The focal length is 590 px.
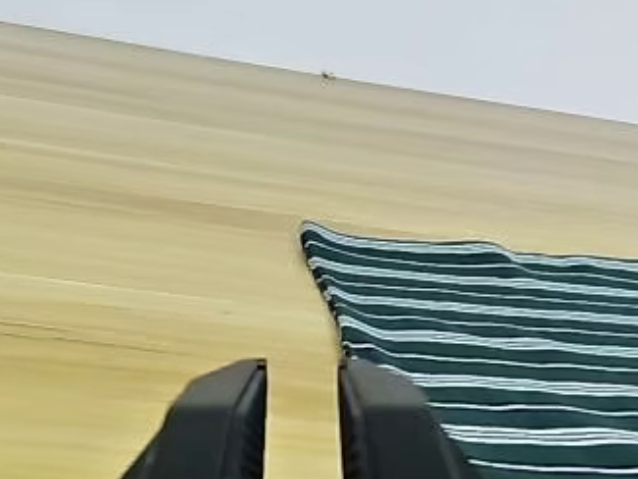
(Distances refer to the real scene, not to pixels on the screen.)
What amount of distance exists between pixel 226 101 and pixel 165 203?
0.779 feet

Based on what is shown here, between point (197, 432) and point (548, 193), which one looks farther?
point (548, 193)

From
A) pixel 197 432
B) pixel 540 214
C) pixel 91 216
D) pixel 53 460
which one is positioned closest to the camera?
pixel 197 432

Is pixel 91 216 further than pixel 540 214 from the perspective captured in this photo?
No

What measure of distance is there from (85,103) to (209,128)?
0.348ft

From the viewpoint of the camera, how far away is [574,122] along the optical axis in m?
0.79

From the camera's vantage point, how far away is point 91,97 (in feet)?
1.71

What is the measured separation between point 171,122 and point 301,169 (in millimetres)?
127

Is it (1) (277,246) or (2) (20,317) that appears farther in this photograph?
(1) (277,246)

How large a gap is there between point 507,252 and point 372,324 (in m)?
0.14

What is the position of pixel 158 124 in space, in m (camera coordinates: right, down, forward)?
(-0.133, -0.094, 0.499)

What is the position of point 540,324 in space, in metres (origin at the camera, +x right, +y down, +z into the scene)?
(0.118, 0.046, 0.320)

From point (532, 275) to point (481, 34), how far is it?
50.3cm

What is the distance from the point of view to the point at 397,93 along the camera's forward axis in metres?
0.76

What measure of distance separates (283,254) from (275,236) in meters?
0.02

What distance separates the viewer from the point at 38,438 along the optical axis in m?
0.19

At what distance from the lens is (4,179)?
1.158 feet

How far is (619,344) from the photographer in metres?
0.32

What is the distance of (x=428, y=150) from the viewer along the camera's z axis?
1.884ft

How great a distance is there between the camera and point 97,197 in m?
0.36

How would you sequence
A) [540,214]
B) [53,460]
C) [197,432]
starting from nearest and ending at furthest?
[197,432]
[53,460]
[540,214]

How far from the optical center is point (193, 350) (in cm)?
24.5

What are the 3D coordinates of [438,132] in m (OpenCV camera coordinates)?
(0.120, -0.106, 0.628)
